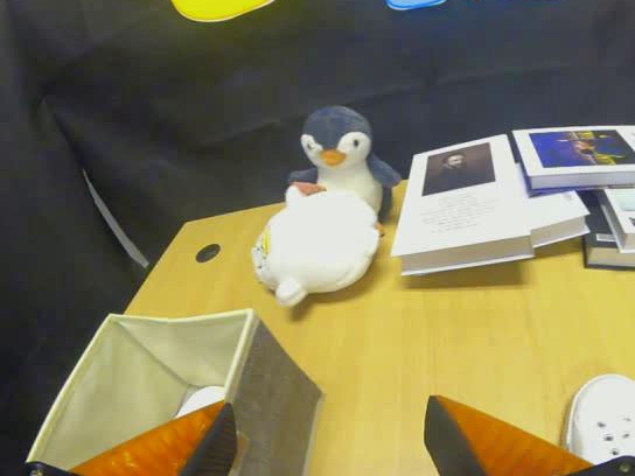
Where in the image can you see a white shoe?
(202, 400)

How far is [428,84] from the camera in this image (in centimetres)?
64.6

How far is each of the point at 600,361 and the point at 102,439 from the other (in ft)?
1.74

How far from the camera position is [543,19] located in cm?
48.9

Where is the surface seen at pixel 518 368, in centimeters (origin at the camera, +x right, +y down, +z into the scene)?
(20.9, 15.2, 33.6)

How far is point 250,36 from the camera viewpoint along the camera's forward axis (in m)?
0.63

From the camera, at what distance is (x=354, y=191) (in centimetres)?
57.0

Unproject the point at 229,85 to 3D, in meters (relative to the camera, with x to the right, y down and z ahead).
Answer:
(-0.181, -0.358, 0.713)

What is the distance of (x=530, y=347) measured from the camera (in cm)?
34.9

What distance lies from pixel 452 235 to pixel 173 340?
337mm

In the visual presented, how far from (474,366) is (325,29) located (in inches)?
26.16

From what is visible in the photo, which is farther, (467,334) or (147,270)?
(147,270)

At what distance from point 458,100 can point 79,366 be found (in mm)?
757

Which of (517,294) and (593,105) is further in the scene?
(593,105)

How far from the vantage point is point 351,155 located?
0.53 m

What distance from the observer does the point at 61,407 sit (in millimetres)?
272

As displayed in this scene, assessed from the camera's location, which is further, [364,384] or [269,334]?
[364,384]

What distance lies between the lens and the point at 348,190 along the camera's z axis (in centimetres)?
57.0
